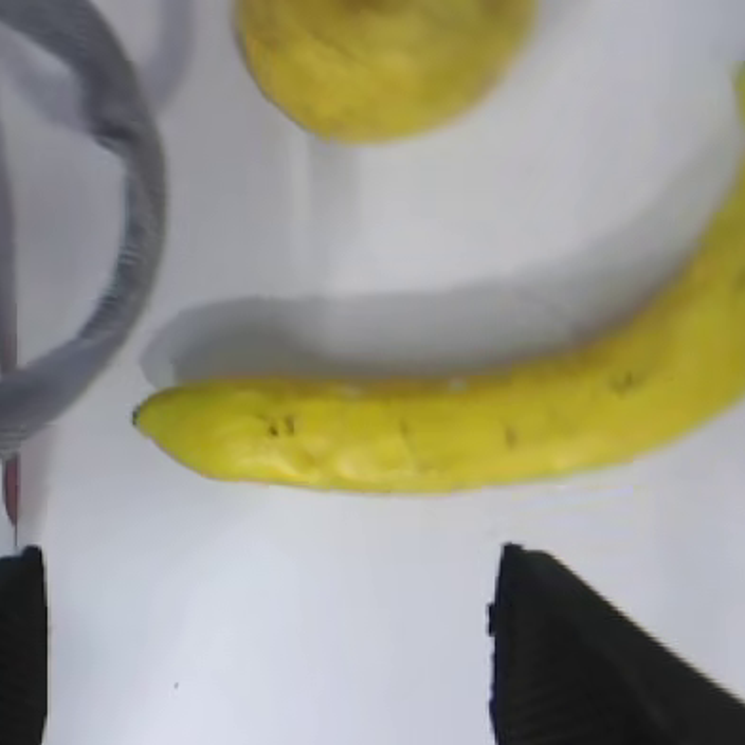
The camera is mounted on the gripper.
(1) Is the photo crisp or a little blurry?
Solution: The photo is a little blurry, with soft, smeared detail.
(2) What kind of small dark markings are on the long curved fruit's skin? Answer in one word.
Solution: Spots
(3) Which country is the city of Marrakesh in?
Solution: Morocco
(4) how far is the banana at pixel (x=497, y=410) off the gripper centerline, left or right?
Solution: 7.0 centimetres to the right to line up with the banana at pixel (x=497, y=410).
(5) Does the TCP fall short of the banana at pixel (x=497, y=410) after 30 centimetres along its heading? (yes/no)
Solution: no
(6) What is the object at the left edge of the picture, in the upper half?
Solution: It is a curved grey band that looks like fabric, though exactly what it belongs to is unclear.
